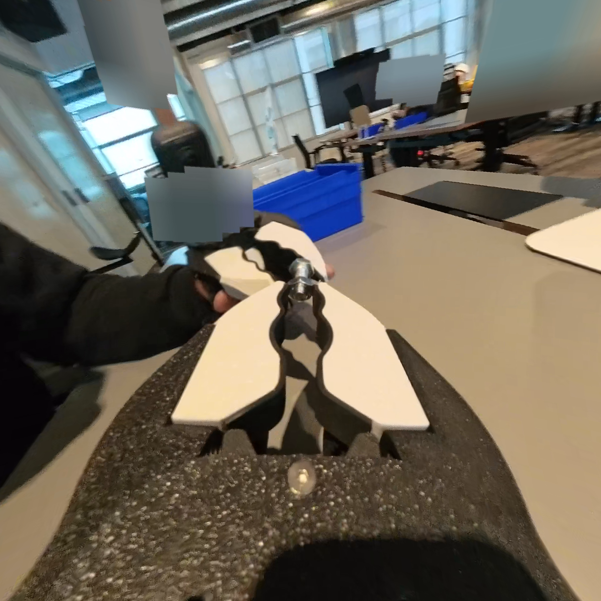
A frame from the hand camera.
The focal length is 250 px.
Out of the bolt near x=299, y=286 and the spot at x=194, y=141, the one further from the camera is the spot at x=194, y=141.
Out of the spot at x=529, y=481 and the spot at x=30, y=36, the one further from the camera is the spot at x=30, y=36.
Out of the spot at x=303, y=577 and the spot at x=118, y=326, the one further from the camera is the spot at x=118, y=326.
